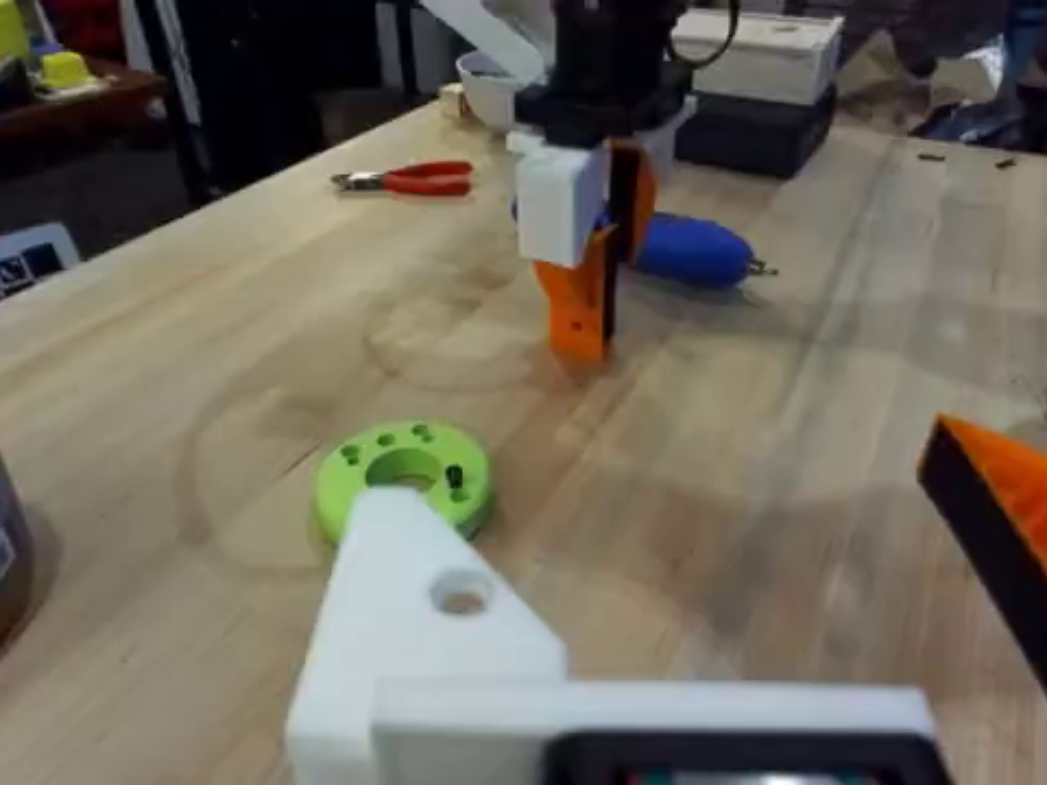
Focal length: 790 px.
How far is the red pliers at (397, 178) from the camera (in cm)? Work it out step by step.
Physical size ≈ 12.9 cm
Edges: (334, 178), (470, 178)
Size in the image = 470 - 334 = 136 px
Distance from the camera = focal length × physical size / size in the image = 790 × 12.9 / 136 = 74.9 cm
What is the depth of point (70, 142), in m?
3.638
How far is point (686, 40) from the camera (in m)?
0.777
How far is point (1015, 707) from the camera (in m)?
0.319
